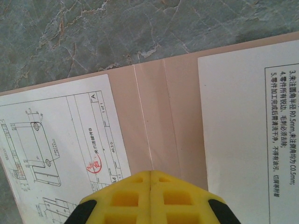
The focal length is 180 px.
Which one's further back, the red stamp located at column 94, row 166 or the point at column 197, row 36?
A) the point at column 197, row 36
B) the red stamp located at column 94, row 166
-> B
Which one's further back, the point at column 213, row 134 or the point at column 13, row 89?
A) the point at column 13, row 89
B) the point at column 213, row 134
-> A
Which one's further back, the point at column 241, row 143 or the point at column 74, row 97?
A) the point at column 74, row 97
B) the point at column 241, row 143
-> A
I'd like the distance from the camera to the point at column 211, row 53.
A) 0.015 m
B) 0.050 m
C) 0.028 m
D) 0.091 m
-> D
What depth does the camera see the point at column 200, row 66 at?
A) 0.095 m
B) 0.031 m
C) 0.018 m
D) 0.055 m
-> A
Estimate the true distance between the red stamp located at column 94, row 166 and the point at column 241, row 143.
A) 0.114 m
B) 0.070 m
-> A
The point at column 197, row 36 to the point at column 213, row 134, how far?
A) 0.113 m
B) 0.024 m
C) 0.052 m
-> C
